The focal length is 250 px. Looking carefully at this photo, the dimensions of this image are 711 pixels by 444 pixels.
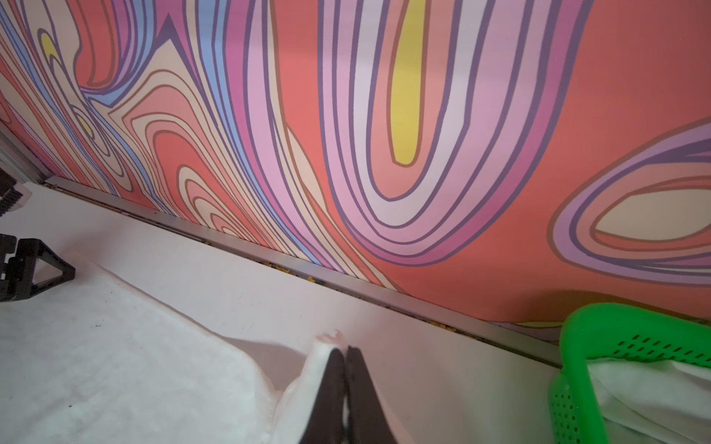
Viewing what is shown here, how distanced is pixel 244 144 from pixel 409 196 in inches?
7.82

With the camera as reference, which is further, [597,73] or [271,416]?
[271,416]

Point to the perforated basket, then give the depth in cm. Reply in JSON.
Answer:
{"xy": [577, 365], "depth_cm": 19.1}

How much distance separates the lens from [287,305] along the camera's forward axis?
1.078ft

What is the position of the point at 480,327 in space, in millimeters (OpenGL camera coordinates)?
(179, -127, -318)

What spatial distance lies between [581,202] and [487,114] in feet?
0.344

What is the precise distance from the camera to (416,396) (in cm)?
26.0

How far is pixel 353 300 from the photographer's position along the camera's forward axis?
1.088 feet

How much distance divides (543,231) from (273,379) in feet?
0.997

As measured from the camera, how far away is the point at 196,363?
282 mm

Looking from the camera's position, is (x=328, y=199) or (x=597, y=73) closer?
(x=597, y=73)

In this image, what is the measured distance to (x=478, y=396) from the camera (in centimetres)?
25.9

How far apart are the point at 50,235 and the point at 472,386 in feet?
2.149

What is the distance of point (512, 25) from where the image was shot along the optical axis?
5.99 inches

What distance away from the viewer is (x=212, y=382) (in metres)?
0.270

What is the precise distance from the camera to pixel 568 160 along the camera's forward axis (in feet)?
0.608

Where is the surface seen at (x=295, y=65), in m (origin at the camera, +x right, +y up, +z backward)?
(-0.039, 0.127, -0.215)

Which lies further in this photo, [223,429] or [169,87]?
[169,87]
